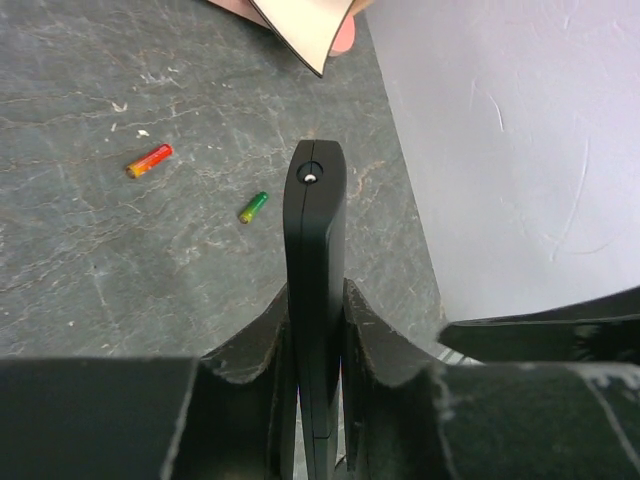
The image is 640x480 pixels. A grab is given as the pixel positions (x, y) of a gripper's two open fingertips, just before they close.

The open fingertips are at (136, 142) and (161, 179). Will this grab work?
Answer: Yes

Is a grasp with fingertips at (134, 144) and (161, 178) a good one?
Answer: Yes

